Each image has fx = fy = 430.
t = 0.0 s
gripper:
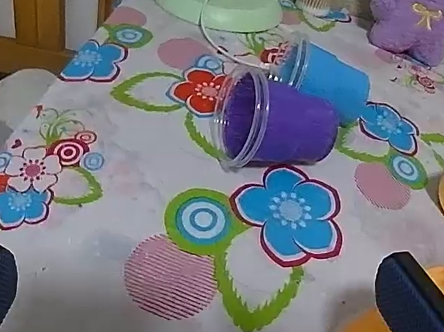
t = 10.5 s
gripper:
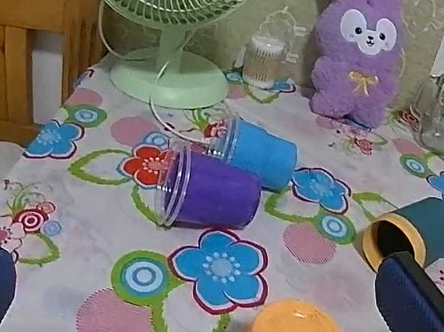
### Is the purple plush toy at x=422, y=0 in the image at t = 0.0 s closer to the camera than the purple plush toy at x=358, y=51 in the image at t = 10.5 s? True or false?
true

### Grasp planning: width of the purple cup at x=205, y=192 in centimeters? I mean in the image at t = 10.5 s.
6.3 cm

